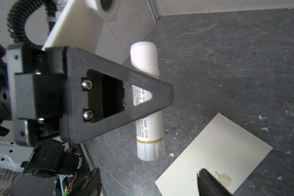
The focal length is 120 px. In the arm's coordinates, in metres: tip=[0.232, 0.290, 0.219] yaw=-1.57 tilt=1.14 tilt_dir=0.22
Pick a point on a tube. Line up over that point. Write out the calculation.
Tube: at (147, 128)
Spot straight below the gripper: (191, 188)
Error right in the image ≈ 0.006 m, ignoring height (the point only appears left of the landing spot because of the viewpoint)
Error up in the image ≈ 0.029 m
Image right, in the arm's axes = (cos(yaw), sin(yaw)) = (cos(-1.57), sin(-1.57)) = (0.001, -1.000)
Image up, in the arm's axes = (-sin(yaw), cos(yaw)) = (1.000, 0.001)
Move = error right × image right + error up × image up = 0.006 × (0.001, -1.000) + 0.029 × (1.000, 0.001) = (0.029, -0.006) m
Goal = tip + move = (0.232, 0.290) + (0.029, -0.006) = (0.261, 0.284) m
Length of the move = √(0.029² + (-0.006)²) = 0.030 m
Lined up before the move (within 0.02 m)? 0.030 ≥ 0.02, so no
